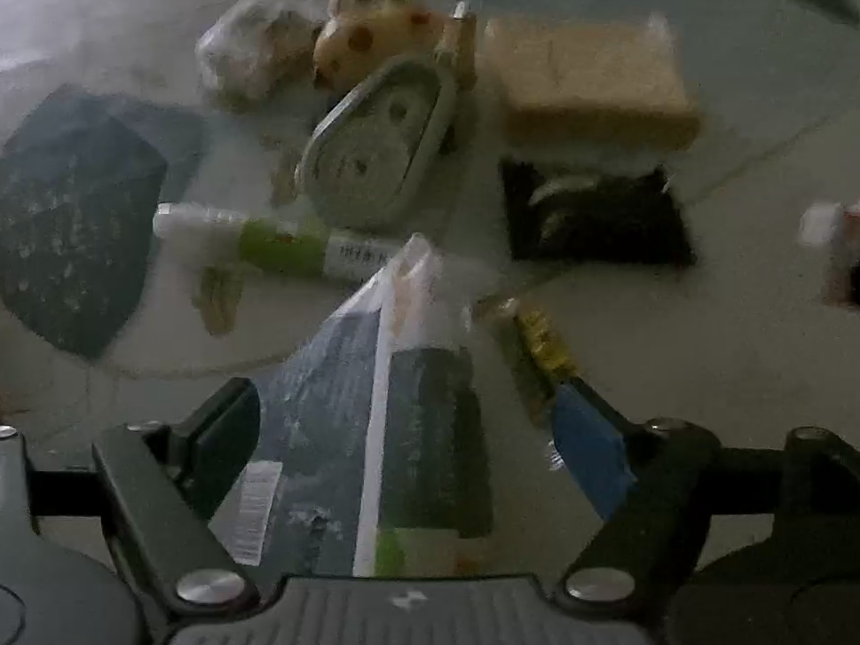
Question: Identify the direction, left or right, in which the tan bread pack must move to be horizontally centred in the picture.
Answer: left

Question: Pretend the robot grabs the oval green case seen at (377,146) and brings it to the yellow candy. Does the gripper carry it left or right in the frame?
Answer: right

Question: To get to the oval green case seen at (377,146), must the black packet move right or left in the picture?
Answer: left

